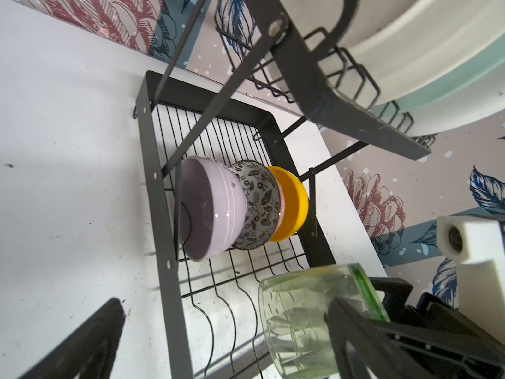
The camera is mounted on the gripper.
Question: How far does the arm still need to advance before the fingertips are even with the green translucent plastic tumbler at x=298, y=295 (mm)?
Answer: 61 millimetres

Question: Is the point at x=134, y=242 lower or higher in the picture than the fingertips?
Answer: higher

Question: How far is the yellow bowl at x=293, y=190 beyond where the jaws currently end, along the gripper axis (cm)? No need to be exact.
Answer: 21 centimetres

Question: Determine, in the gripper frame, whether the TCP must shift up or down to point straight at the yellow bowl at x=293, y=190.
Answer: down

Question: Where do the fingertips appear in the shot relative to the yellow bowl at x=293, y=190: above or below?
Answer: below

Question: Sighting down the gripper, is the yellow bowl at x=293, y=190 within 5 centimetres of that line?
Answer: no

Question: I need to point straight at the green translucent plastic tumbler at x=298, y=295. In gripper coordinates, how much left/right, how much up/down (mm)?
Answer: 65 millimetres right; 73 millimetres down

